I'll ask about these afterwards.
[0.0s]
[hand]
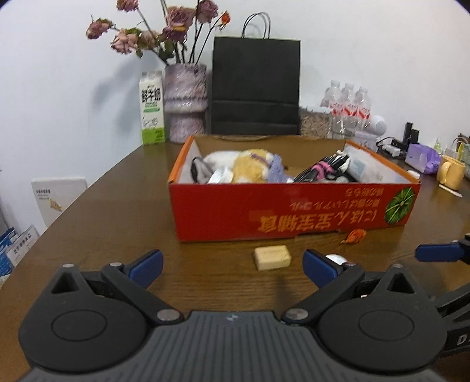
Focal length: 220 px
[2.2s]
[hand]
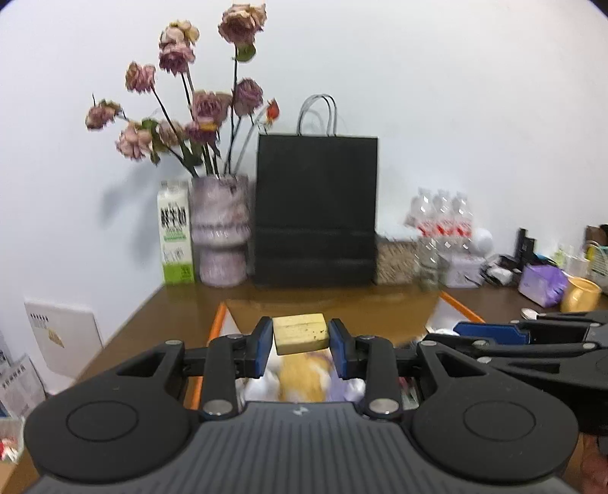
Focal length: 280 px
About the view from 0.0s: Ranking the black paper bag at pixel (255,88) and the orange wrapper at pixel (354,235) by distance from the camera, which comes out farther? My answer is the black paper bag.
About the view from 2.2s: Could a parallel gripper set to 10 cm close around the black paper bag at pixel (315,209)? Nope.
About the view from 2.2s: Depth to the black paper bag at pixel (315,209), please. Maybe 57.1 cm.
